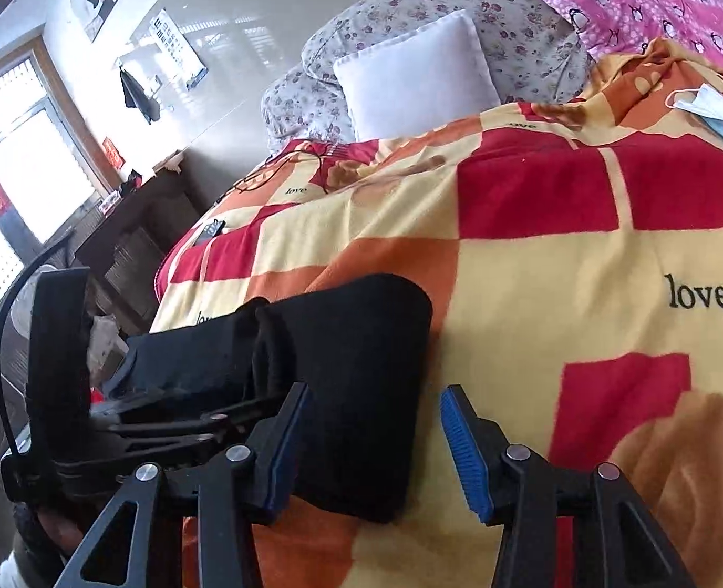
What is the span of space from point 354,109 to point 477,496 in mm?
846

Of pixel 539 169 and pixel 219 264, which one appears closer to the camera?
pixel 539 169

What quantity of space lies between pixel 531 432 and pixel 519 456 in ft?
0.250

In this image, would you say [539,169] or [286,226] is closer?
[539,169]

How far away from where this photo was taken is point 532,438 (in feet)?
0.421

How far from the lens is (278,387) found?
18.3 cm

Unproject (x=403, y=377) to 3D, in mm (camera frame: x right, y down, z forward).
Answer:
(22, 44, 165)

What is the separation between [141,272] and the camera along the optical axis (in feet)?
7.164

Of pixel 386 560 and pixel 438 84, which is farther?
pixel 438 84

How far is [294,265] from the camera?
1.031 feet

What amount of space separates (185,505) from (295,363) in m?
0.129

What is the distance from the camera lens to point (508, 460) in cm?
7.1

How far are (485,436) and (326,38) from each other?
1078 mm

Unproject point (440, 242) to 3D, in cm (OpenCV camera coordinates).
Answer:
(6.0, -3.9, 23.9)

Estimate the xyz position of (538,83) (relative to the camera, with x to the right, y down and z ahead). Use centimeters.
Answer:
(41.5, -51.1, 56.5)

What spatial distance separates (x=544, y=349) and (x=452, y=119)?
0.604 meters

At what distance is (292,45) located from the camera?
1.013m

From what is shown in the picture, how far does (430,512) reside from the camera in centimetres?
12.6

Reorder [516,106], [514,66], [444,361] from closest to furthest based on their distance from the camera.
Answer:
[444,361] → [516,106] → [514,66]

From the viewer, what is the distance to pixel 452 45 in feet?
1.832

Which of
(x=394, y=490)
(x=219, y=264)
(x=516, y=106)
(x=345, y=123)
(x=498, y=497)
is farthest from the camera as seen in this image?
(x=345, y=123)

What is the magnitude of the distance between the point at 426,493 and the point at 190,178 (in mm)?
2122

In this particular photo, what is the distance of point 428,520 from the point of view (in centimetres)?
12.4
